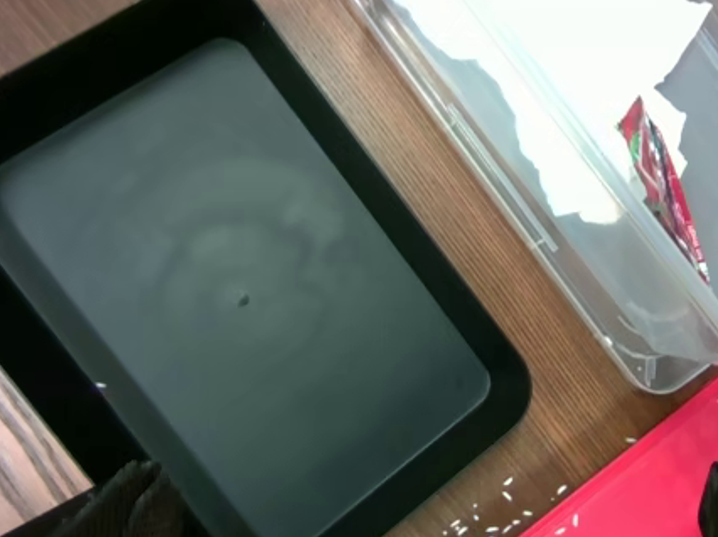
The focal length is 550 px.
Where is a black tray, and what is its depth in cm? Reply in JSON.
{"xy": [206, 288], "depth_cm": 28.8}
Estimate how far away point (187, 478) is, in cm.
27.8
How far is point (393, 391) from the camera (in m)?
0.300
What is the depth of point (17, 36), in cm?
28.1
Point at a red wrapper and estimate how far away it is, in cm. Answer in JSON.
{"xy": [666, 201], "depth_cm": 27.2}
